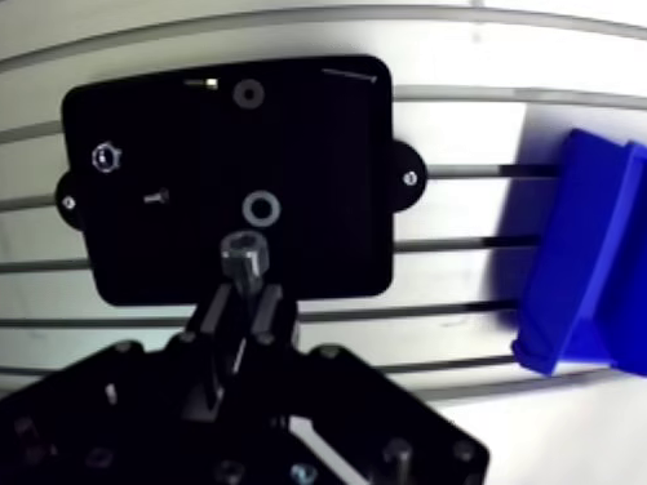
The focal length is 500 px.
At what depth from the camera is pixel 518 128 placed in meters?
0.290

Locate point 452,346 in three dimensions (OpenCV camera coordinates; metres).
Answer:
(0.096, 0.077, 0.354)

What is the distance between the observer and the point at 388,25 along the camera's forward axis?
0.877ft

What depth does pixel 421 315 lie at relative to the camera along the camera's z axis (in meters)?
0.345

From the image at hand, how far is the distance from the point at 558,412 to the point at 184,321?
0.315 meters

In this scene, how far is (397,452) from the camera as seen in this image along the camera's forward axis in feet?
0.304

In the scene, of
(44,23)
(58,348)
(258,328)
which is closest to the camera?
(258,328)

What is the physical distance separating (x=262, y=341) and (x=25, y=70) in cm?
26.8

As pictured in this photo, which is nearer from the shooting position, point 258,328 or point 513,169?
point 258,328

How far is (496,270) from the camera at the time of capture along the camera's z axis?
1.083 feet

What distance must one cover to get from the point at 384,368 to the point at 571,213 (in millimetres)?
180

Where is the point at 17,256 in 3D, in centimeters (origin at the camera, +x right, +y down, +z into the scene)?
(-23.3, 0.9, 32.4)

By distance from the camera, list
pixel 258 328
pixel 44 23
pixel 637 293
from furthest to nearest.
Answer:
pixel 637 293, pixel 44 23, pixel 258 328

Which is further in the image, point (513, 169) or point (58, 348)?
point (58, 348)

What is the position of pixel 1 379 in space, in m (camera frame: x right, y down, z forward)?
(-0.297, 0.124, 0.373)

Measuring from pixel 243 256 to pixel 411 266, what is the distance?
19.0 centimetres

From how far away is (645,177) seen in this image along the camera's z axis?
30.1 centimetres

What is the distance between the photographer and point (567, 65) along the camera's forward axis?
10.75 inches

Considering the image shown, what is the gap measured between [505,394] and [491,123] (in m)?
0.213

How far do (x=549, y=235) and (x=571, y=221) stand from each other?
28mm

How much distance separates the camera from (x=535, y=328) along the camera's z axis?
1.006 feet

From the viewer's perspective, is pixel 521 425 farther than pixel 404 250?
Yes

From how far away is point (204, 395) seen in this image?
0.408 ft
